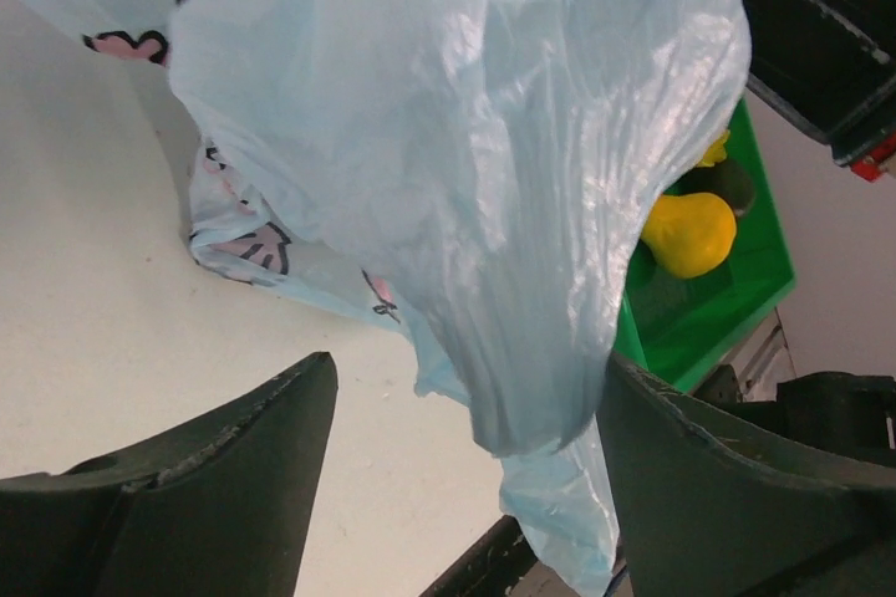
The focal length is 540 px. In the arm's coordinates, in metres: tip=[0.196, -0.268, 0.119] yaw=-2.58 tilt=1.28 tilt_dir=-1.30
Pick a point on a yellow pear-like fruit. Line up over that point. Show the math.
Yellow pear-like fruit: pixel (687, 231)
Going straight down, the gripper lands at: (462, 367)
Gap right in the image ≈ 0.304 m
Gap up in the image ≈ 0.151 m
Image right, in the arm's axes = (cos(yaw), sin(yaw)) = (cos(-2.58), sin(-2.58)) = (-0.846, -0.533)
Image up, in the arm's axes = (-sin(yaw), cos(yaw)) = (0.533, -0.846)
Move = gap right × image right + gap up × image up = 0.304 × (-0.846, -0.533) + 0.151 × (0.533, -0.846) = (-0.177, -0.290) m
Target = tip + move = (0.196, -0.268) + (-0.177, -0.290) = (0.019, -0.558) m
Distance to move = √((-0.177)² + (-0.290)²) = 0.340 m
Lined up before moving (within 0.02 m)? 0.340 ≥ 0.02, so no
